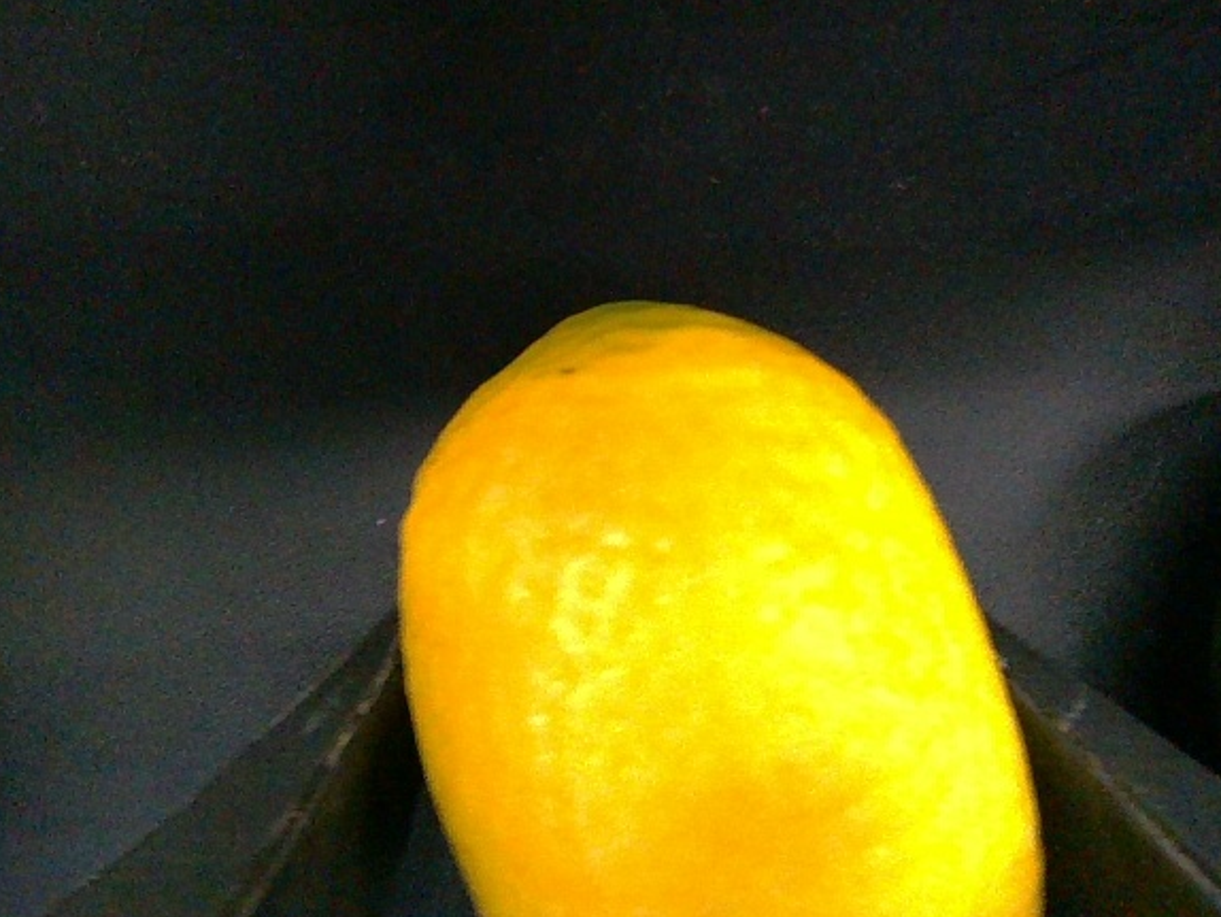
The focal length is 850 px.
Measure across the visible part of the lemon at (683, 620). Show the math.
Physical span ≈ 5.1 cm
Edges: (400, 620), (981, 620)
Apparent span = 981 - 400 = 581 px
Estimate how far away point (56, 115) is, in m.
0.131
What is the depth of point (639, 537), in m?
0.065
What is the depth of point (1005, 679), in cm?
7.8
